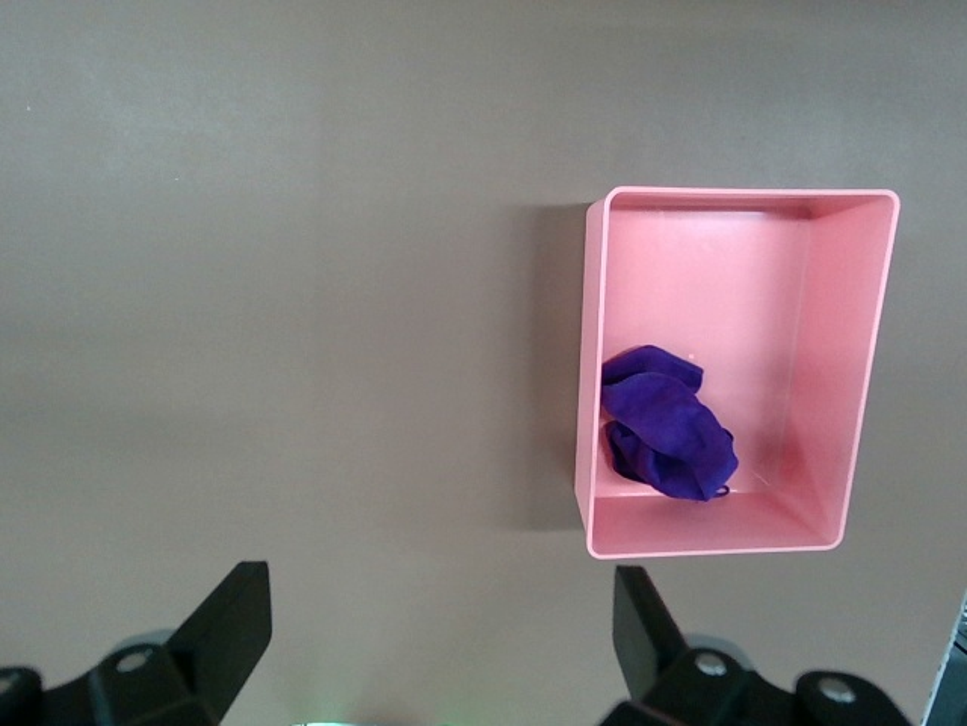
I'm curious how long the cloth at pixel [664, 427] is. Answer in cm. That's around 14.8 centimetres.
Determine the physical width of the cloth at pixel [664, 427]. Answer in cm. I'd say 10.5 centimetres.
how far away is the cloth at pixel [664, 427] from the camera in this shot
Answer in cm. I'd estimate 55.1 centimetres.
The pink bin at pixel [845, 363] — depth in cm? It's about 52.0 centimetres away.
